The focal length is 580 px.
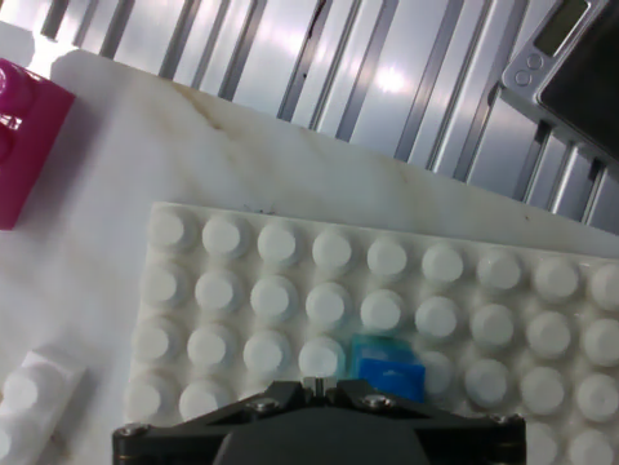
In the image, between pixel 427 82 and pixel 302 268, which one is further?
pixel 427 82

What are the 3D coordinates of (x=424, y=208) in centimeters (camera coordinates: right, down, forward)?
(7.3, -1.5, 36.7)

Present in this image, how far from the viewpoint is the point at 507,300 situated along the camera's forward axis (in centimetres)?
33.3

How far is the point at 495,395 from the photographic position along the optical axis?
326 millimetres

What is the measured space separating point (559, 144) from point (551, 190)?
1.20 inches

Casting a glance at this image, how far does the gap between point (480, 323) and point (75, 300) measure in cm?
24.7

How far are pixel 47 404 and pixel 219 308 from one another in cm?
11.6

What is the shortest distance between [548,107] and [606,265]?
0.102 m

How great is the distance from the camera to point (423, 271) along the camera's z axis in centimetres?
33.3

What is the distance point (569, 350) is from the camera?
0.329 meters

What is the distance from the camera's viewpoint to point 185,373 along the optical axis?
0.335m

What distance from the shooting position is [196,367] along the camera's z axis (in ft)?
1.099

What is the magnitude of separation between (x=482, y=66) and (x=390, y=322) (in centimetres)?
17.7

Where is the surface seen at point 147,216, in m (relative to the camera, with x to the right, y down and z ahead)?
(-0.102, -0.010, 0.372)

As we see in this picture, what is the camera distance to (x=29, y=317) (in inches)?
14.67

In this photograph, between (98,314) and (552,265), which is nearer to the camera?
(552,265)

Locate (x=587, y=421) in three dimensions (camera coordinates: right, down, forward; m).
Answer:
(0.159, 0.108, 0.330)

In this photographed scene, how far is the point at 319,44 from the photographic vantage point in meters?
0.376

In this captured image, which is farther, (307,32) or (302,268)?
(307,32)

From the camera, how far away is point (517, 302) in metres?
0.332

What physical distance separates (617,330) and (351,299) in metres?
0.151
